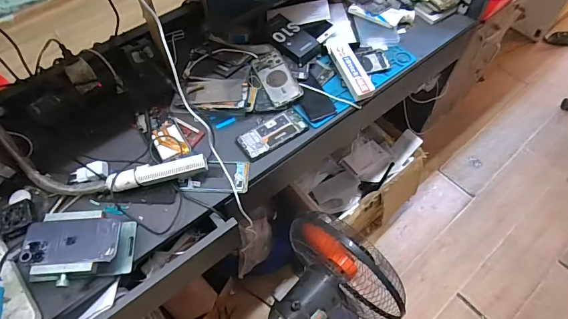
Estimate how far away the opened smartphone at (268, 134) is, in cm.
83.9
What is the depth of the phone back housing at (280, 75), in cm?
90.6
